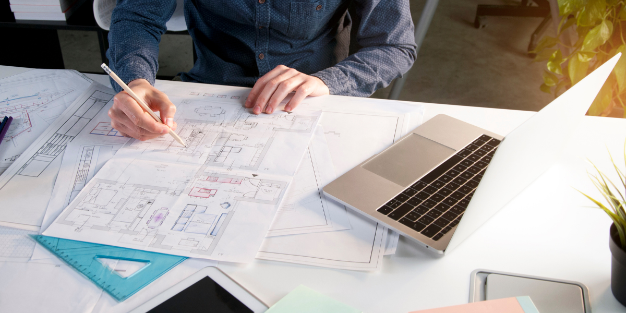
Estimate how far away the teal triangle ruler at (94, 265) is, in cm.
52.3
